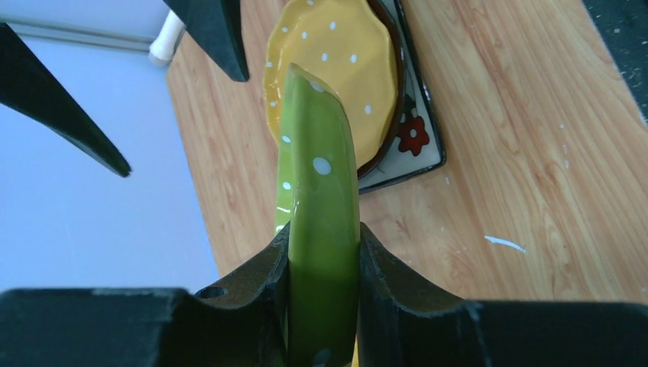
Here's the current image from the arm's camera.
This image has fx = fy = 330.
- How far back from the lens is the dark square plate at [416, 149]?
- 30.2 cm
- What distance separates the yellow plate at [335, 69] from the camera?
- 33.1 cm
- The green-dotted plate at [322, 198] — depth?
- 10.7 cm
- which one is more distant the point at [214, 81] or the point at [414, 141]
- the point at [214, 81]
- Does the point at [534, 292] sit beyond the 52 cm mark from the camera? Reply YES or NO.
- NO
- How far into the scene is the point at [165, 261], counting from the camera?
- 65.5 cm
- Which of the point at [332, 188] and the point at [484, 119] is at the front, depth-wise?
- the point at [332, 188]
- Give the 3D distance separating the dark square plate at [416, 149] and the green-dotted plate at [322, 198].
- 21.5 cm
